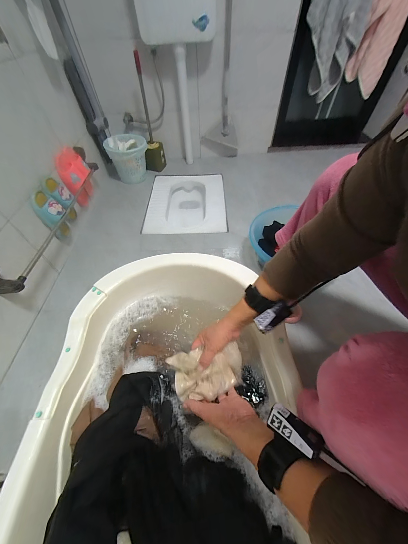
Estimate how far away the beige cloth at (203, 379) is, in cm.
47.3
